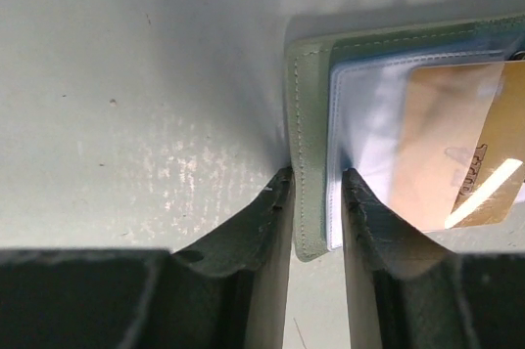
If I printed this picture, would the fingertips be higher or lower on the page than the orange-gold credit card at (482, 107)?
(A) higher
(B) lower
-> B
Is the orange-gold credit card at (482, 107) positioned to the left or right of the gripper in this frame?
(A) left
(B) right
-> B
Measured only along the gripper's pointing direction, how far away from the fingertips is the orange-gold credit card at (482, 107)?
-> 0.014 m
